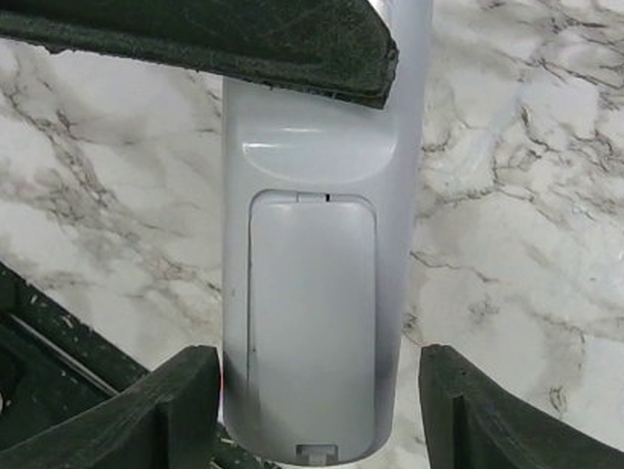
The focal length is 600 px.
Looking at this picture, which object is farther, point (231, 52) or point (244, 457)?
point (244, 457)

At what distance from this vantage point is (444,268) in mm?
329

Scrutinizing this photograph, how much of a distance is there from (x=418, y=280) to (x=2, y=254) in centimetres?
27.0

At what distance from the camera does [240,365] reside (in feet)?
0.463

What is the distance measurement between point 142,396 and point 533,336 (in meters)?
0.259

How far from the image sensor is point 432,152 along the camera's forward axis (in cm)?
33.6

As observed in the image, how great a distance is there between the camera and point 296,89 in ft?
0.395

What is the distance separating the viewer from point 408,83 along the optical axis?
0.127 metres

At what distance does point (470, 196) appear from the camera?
329 mm

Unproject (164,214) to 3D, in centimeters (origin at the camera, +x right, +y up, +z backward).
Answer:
(-9.0, 1.2, -37.3)

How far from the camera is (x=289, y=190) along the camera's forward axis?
5.14 inches

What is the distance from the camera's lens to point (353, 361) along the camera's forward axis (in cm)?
13.7

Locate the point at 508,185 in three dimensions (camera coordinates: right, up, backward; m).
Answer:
(0.107, 0.026, -0.324)

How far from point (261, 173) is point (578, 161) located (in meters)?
0.242

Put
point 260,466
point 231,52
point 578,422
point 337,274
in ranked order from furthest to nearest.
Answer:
1. point 260,466
2. point 578,422
3. point 337,274
4. point 231,52

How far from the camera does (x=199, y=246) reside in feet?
1.201

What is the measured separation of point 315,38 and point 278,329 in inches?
2.46

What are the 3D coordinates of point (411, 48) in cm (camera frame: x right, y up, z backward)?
(2.1, 3.8, -12.5)

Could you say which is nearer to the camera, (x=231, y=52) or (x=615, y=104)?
(x=231, y=52)

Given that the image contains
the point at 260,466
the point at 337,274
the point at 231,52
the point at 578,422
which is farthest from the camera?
the point at 260,466

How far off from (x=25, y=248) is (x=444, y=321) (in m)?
0.271

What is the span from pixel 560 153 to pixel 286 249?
0.237 metres

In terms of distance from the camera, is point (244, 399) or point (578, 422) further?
point (578, 422)
